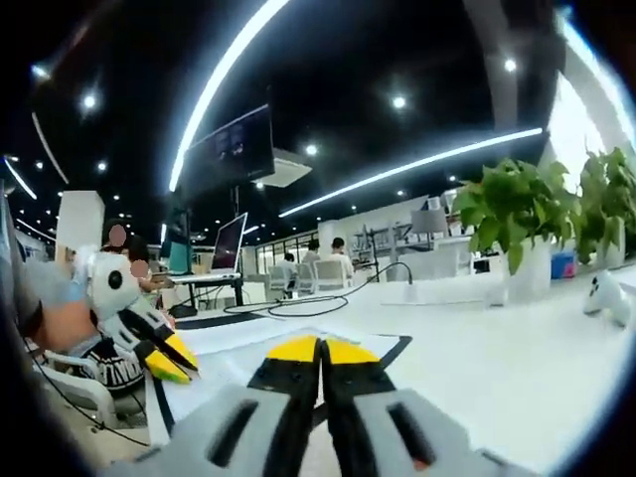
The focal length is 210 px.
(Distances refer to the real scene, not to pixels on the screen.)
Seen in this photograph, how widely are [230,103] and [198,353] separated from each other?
302.9 centimetres

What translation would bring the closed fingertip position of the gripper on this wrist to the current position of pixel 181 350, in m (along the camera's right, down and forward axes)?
(-0.160, 0.060, 0.031)

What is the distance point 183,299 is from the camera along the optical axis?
164.8cm

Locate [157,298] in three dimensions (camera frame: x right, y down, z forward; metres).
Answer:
(-1.857, 0.658, 1.734)

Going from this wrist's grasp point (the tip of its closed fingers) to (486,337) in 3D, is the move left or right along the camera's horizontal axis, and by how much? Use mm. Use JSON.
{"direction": "right", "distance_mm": 215}

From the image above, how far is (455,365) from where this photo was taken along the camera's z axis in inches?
6.41

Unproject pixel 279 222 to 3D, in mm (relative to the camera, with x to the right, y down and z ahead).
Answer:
(-1289, -541, 6159)

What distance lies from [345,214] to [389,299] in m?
6.374

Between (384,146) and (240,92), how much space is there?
2.624 m

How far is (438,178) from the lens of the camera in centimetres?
462.2

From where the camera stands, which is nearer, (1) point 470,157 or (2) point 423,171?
(1) point 470,157

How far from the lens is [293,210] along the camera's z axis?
234.75 inches

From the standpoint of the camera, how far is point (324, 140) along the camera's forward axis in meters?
3.349

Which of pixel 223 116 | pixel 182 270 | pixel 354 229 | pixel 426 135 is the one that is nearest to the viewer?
pixel 182 270

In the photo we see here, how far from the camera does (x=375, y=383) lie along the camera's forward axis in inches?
2.44

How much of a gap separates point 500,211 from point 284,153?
336.9cm

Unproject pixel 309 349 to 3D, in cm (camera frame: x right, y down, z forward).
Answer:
(-0.6, 5.2, 9.0)

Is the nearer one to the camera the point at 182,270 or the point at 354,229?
the point at 182,270

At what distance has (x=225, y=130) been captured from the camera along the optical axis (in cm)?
84.9

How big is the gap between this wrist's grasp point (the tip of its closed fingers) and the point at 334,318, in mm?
376

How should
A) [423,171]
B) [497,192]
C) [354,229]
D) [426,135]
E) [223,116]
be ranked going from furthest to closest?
[354,229] > [423,171] > [426,135] > [223,116] > [497,192]

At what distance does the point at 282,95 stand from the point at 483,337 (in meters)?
3.003

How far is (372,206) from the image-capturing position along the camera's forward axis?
244.36 inches

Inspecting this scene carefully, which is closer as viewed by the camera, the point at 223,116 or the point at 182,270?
the point at 182,270

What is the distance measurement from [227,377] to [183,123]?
3165 mm

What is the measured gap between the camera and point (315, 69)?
6.027ft

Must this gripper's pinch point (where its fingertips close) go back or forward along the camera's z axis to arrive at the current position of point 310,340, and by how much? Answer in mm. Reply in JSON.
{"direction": "back", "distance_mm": 26}
